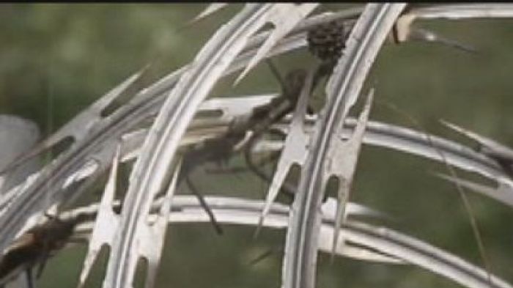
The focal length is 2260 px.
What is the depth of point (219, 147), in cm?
81.7
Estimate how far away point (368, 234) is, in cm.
82.8
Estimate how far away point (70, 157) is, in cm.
81.3
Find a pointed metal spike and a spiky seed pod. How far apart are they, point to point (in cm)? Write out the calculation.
Pointed metal spike: pixel (290, 146), depth ≈ 78.0 cm
Spiky seed pod: pixel (327, 40), depth ≈ 79.5 cm
Gap across the image ≈ 4.0 cm
Depth gap = 79.5 - 78.0 = 1.5 cm
Straight-line distance = sqrt(gap across the image^2 + depth gap^2) = sqrt(4.0^2 + 1.5^2) = 4.3 cm
